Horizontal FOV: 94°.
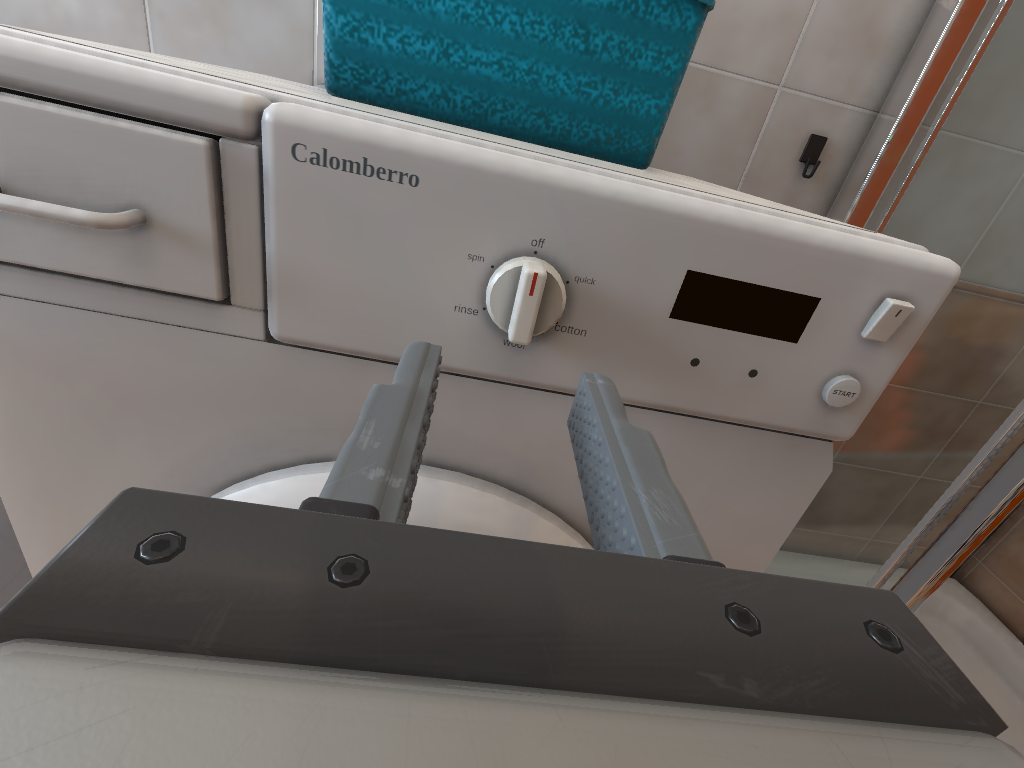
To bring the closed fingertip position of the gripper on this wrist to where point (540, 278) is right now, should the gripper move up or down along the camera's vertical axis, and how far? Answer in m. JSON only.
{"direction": "up", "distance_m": 0.056}

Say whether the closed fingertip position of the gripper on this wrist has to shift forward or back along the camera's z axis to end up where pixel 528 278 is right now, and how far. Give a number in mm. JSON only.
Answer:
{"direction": "forward", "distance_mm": 97}

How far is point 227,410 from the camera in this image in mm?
317

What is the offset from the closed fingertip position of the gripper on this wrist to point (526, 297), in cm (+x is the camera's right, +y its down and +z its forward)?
(0.9, -4.7, 10.2)

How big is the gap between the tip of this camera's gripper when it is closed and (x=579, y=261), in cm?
14.2

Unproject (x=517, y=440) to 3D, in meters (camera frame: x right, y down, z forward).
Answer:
(0.004, 0.039, 0.333)

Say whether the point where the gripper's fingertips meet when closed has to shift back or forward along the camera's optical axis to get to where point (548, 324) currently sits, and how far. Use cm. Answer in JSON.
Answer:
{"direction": "forward", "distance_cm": 12.4}

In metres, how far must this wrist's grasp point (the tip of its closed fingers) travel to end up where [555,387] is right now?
0.161

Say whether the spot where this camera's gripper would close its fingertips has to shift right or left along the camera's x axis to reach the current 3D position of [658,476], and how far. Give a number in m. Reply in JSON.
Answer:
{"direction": "right", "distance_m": 0.035}

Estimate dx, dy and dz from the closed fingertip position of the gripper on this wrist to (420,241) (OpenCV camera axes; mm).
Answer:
(-49, -79, 110)

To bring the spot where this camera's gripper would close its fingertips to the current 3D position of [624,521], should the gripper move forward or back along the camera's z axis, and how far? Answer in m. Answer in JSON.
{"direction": "back", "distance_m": 0.055}

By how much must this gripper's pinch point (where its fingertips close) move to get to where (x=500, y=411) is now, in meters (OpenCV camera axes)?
(-0.006, 0.018, 0.169)

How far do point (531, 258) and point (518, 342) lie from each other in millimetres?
47

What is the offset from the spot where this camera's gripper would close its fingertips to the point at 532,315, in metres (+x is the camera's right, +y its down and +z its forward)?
(0.013, -0.038, 0.107)

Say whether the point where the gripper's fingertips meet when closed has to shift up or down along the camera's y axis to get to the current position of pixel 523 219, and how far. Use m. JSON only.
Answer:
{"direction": "up", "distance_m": 0.090}

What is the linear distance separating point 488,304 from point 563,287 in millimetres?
43

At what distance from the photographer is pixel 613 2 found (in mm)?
376

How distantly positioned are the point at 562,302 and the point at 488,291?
0.042 meters

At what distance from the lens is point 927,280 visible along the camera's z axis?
279 mm

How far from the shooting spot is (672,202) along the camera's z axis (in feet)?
0.847
